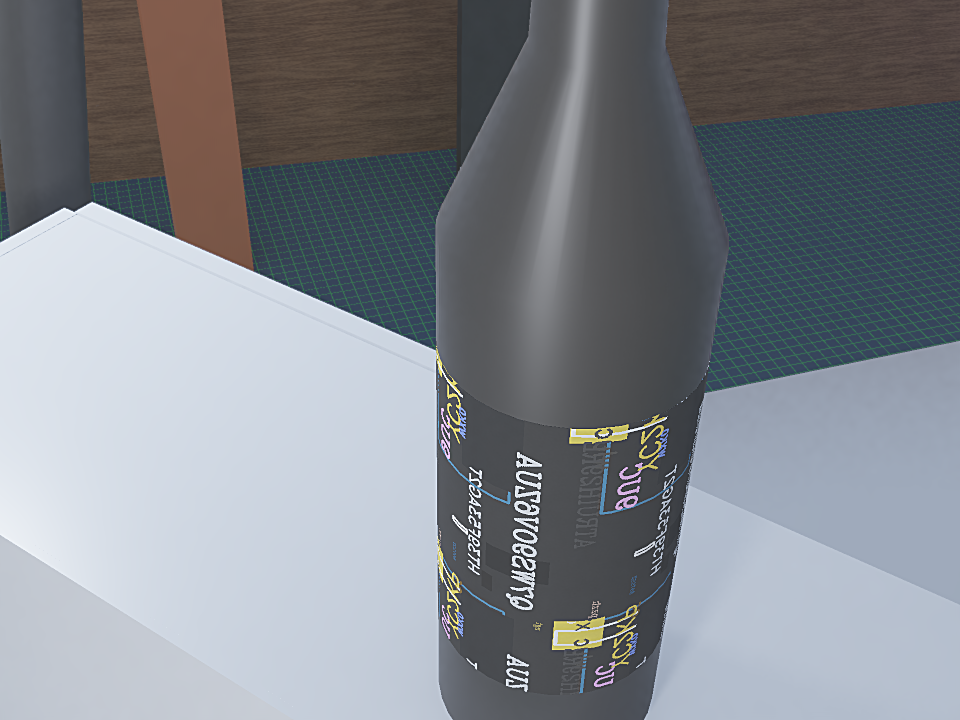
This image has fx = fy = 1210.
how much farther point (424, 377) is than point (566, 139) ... 28.4 cm
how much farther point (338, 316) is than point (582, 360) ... 30.2 cm
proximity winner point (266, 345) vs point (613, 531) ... Point (613, 531)
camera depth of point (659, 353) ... 29.8 cm
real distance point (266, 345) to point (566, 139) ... 32.8 cm
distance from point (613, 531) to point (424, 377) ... 23.8 cm
